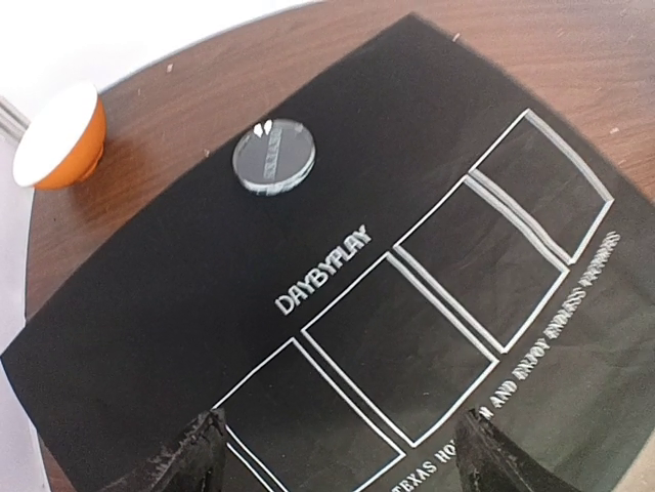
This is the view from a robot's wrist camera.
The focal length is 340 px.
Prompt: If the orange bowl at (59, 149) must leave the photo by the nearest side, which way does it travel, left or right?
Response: Left.

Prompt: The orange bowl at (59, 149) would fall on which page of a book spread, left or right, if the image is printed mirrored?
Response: Right.

